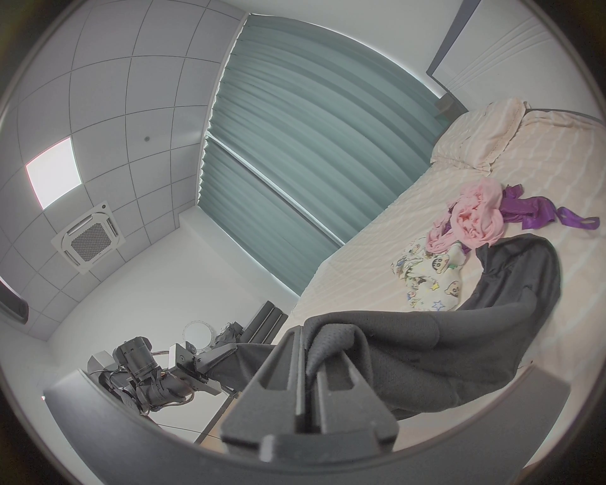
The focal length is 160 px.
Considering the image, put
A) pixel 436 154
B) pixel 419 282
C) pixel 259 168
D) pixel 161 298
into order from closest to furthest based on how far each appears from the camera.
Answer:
pixel 419 282 → pixel 436 154 → pixel 259 168 → pixel 161 298

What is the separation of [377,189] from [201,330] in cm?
318.7

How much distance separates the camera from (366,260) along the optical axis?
36.19 inches

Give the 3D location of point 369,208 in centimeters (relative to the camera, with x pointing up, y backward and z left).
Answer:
(36.4, -165.1, -71.5)

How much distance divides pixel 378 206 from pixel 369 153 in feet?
1.762

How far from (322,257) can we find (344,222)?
65.1 centimetres

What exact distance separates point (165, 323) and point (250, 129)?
10.305 feet

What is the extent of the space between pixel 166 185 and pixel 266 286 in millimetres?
2428

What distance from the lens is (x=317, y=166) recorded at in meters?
1.643

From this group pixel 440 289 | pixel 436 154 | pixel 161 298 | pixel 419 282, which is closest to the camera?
pixel 440 289

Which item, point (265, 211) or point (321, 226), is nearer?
point (321, 226)

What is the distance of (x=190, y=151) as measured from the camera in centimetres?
201.3

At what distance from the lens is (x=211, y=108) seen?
5.578ft

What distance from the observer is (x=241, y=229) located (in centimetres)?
279.2

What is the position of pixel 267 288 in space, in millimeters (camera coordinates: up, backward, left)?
(-828, -2893, 632)

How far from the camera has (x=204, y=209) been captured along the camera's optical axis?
120.09 inches

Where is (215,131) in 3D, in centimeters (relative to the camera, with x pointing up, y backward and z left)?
(160.4, -191.0, 125.2)

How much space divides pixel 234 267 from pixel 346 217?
2.112 m

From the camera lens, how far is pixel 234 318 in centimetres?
258.7

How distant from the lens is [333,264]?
1.470m

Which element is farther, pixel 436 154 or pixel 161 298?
pixel 161 298

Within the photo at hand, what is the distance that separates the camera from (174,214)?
8.688 feet

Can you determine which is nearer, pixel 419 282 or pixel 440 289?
pixel 440 289
